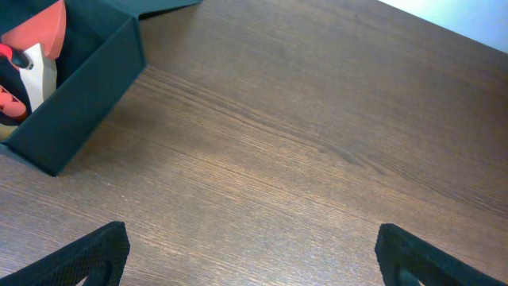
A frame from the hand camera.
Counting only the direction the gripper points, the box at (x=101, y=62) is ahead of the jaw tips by 20.4 cm.
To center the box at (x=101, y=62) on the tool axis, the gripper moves 15.8 cm left and 3.6 cm up.
